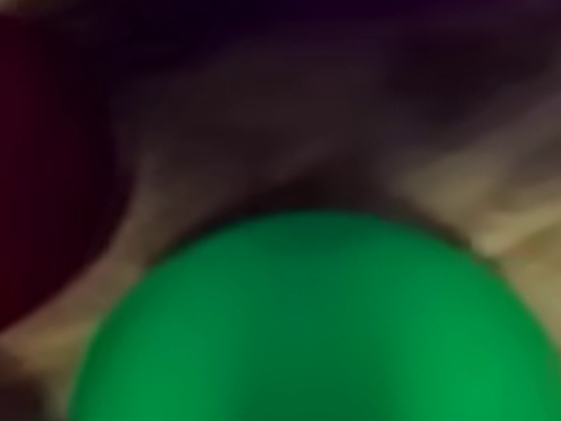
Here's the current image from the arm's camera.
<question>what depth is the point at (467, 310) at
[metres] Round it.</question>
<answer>0.13 metres</answer>
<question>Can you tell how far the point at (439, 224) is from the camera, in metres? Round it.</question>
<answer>0.17 metres</answer>
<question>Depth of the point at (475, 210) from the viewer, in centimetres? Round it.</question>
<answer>17 centimetres</answer>
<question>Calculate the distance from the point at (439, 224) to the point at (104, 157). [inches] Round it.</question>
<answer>2 inches</answer>
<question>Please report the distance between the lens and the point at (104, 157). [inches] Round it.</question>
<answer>6 inches</answer>
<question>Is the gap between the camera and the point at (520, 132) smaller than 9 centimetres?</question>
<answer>No</answer>
